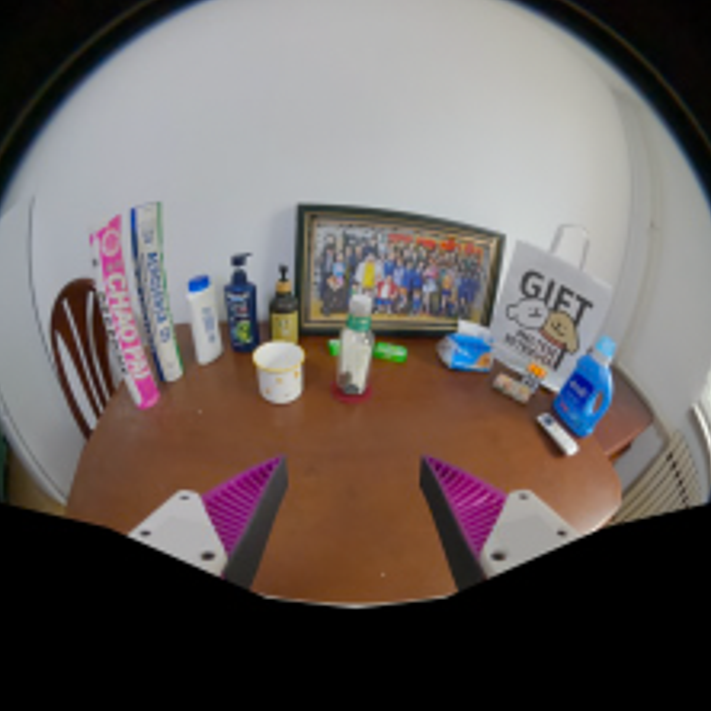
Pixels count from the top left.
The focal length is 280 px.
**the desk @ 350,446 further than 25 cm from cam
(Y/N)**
Y

